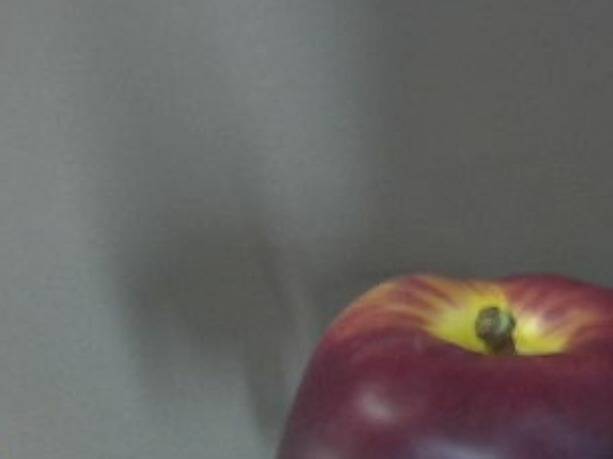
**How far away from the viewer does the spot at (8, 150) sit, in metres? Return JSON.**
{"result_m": 0.184}

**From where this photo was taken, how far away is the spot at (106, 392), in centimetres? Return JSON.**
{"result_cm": 19.1}

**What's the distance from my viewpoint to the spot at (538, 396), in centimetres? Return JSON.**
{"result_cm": 12.9}

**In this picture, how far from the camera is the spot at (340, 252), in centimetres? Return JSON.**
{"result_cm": 17.9}

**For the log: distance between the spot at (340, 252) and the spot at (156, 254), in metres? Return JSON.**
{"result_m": 0.035}

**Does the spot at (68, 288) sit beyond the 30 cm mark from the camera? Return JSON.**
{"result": false}

